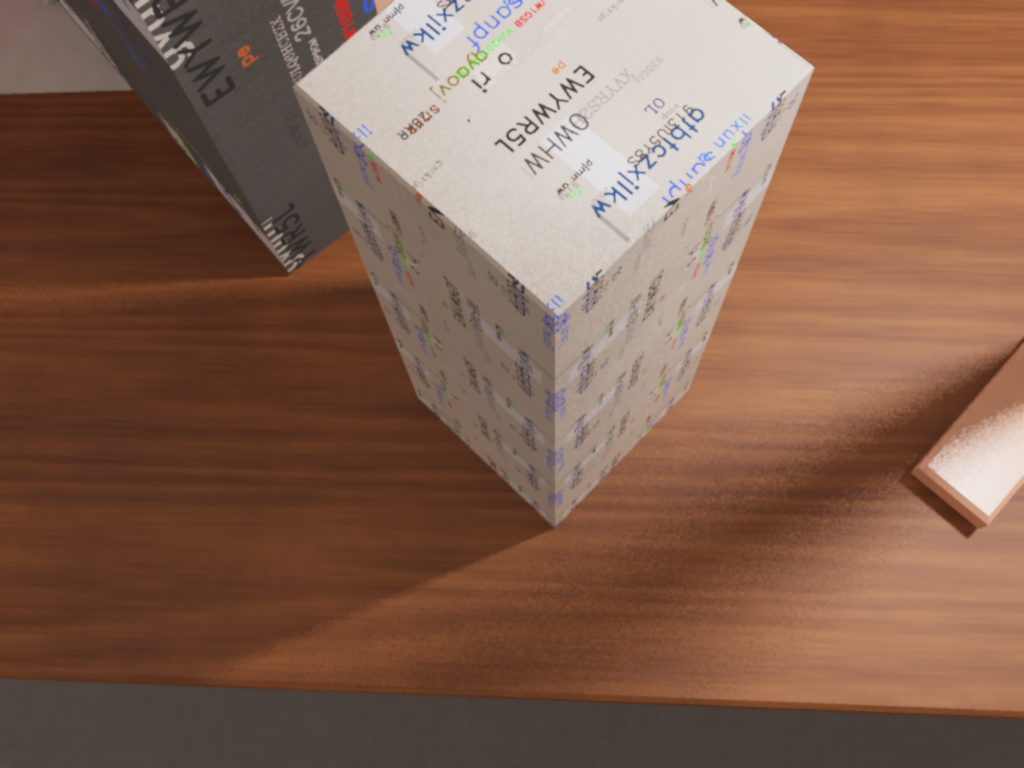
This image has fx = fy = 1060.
hey which is further back, the spot at pixel column 565, row 405 or the box seen at column 552, row 208
Answer: The spot at pixel column 565, row 405.
Tell me the distance from the camera to the spot at pixel column 498, row 533.
Answer: 0.386 meters.
what depth is the spot at pixel column 66, row 613 at
Answer: 0.383 meters.
Let me check the distance from the box seen at column 552, row 208 to the spot at pixel column 565, row 405.
Answer: 0.065 meters.
In terms of depth, which comes first from the camera: the spot at pixel column 775, row 463 or the spot at pixel column 735, row 0?
Answer: The spot at pixel column 775, row 463.
If you measured straight from the spot at pixel column 498, row 533 to the spot at pixel column 66, row 613 with a ruler, what would you get?
Answer: 0.158 meters.
distance the spot at pixel column 720, row 383 and the spot at pixel column 67, row 307
Answer: 0.257 meters.
Is the spot at pixel column 720, row 383 nearer than 0.2 meters to the camera or not? Answer yes or no.
Answer: No.
